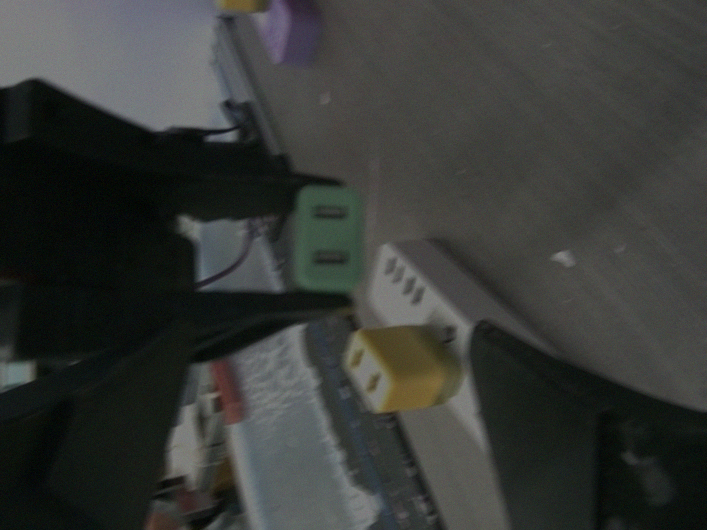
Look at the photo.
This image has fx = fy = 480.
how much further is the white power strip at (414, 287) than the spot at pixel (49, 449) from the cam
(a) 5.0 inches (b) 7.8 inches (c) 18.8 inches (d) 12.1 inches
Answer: (b)
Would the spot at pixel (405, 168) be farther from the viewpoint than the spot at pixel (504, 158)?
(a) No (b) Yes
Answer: (b)
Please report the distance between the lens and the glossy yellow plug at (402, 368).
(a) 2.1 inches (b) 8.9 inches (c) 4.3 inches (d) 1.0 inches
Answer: (b)
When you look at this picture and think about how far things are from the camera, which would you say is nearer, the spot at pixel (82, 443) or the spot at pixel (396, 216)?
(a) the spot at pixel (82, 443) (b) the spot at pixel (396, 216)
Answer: (a)
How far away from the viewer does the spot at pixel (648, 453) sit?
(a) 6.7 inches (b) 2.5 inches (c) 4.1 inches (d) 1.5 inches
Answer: (b)
